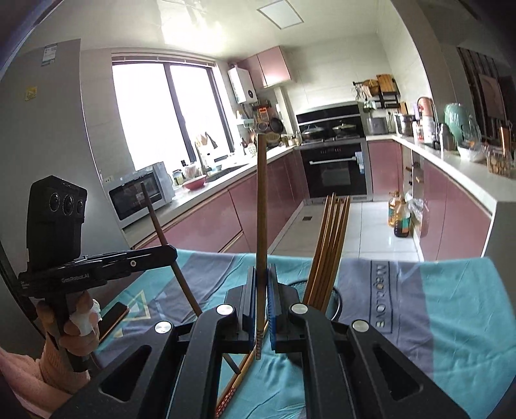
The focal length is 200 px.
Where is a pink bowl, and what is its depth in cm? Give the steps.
Position in the image: (197, 182)
Edge pixels: (185, 187), (205, 180)
Apparent size = sqrt((205 - 185)^2 + (187 - 180)^2) = 21 px
Real size: about 14.2 cm
Depth = focal length * real size / apparent size = 200 * 14.2 / 21 = 135.2 cm
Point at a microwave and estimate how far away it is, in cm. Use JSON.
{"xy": [124, 191], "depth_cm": 83.0}
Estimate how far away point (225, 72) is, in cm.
202.7
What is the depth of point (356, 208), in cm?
210.6
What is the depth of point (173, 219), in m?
0.901
